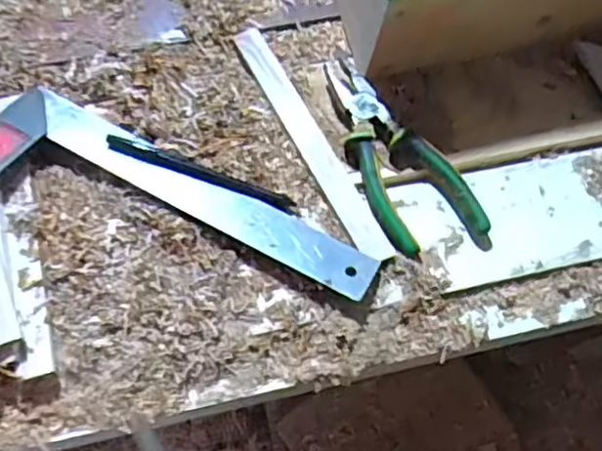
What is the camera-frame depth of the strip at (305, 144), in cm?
50.2
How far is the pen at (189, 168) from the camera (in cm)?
48.3
